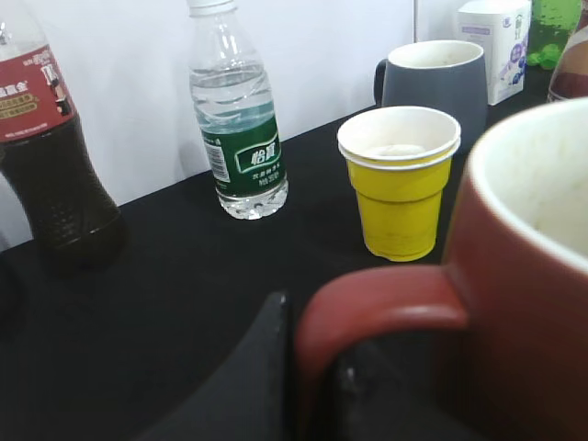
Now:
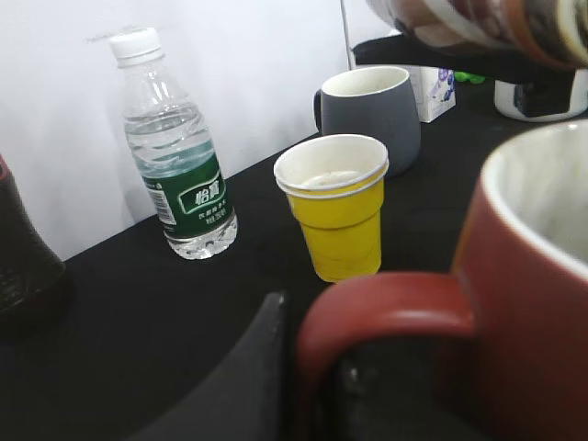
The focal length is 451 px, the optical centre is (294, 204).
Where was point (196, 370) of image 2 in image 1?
[240, 325]
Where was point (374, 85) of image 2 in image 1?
[443, 60]
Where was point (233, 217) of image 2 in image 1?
[285, 181]
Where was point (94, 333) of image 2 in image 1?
[143, 278]
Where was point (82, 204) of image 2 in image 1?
[138, 153]
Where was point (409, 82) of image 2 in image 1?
[482, 59]
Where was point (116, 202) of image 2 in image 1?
[170, 155]
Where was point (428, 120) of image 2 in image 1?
[493, 103]
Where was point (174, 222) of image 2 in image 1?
[228, 180]
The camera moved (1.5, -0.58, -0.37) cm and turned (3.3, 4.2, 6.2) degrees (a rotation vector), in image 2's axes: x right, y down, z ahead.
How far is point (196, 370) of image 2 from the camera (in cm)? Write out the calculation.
Same point in image 1: (240, 325)
Lens distortion: small
With the camera's turn undone = (240, 325) rotated by (-3.3, -4.2, -6.2) degrees = (220, 362)
Disparity in x = 220 − 196 = 24 px
Pixels from centre = 220 − 294 = -74 px
Depth = (focal length × move right − pixels from centre × move ahead) / disparity = (451 × 1.5 − (-74) × (-0.37)) / 24 = (676.5 − 27.38) / 24 = 649.12 / 24 = 27.0 cm
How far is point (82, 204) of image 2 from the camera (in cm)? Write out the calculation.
Same point in image 1: (138, 153)
Lens distortion: small
With the camera's turn undone = (138, 153) rotated by (-3.3, -4.2, -6.2) degrees = (97, 197)
Disparity in x = 97 − 82 = 15 px
Pixels from centre = 97 − 294 = -197 px
Depth = (focal length × move right − pixels from centre × move ahead) / disparity = (451 × 1.5 − (-197) × (-0.37)) / 15 = (676.5 − 72.89) / 15 = 603.61 / 15 = 40.2 cm
